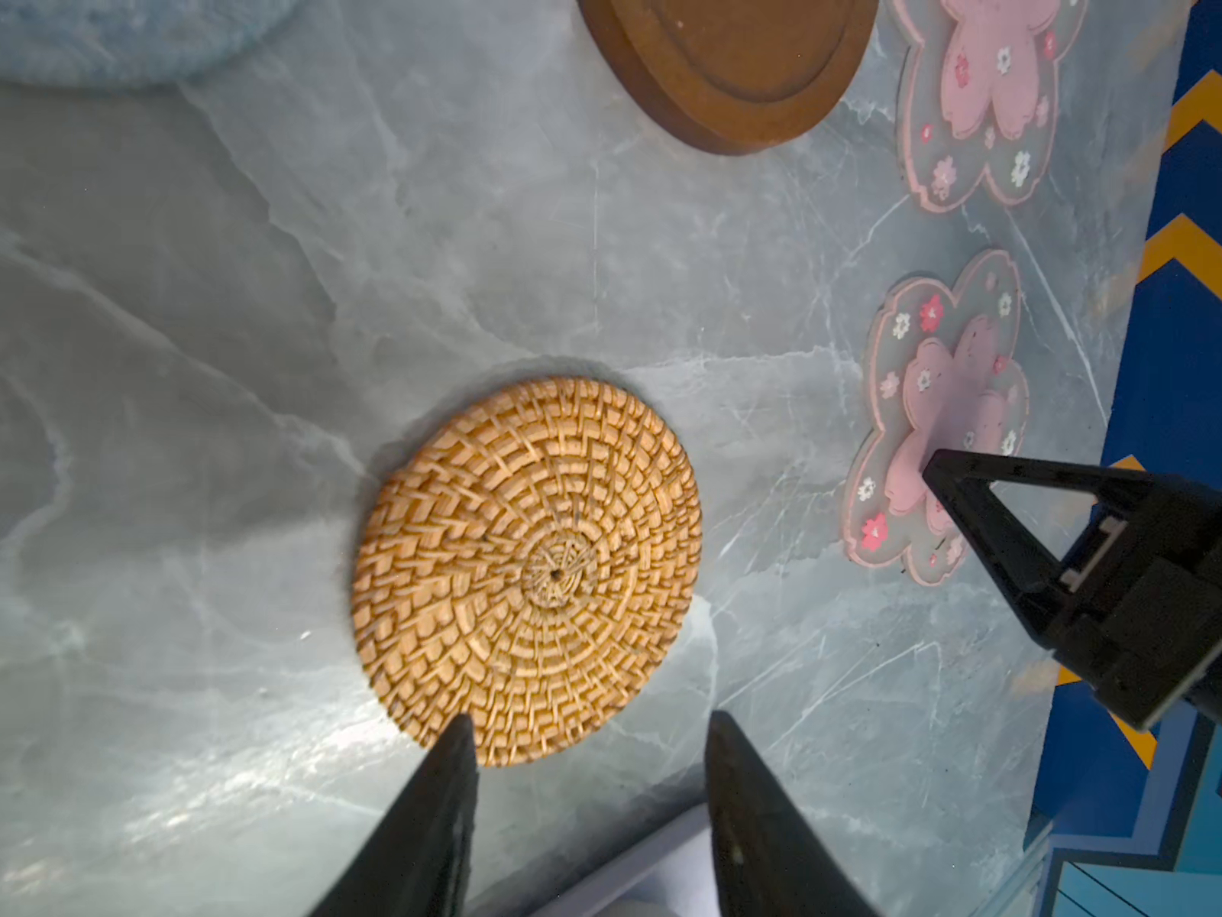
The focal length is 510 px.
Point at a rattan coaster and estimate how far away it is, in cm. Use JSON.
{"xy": [531, 552], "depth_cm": 14.3}
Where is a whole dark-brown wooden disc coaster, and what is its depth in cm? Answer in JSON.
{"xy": [740, 71], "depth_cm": 14.1}
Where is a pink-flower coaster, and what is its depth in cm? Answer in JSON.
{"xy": [943, 377], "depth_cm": 23.9}
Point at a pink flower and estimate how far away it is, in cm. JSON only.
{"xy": [933, 310], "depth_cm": 22.4}
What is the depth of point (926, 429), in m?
0.24
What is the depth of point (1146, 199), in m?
0.32
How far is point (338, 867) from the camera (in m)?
0.14
